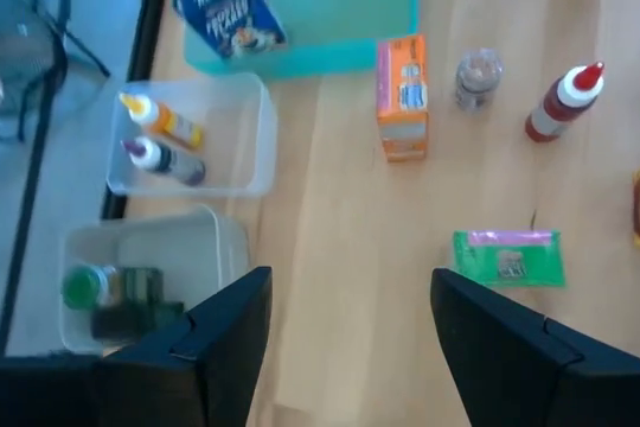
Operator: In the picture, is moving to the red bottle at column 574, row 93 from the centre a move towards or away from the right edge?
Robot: towards
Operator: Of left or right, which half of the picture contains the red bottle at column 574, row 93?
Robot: right
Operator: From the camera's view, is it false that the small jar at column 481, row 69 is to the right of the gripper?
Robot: no
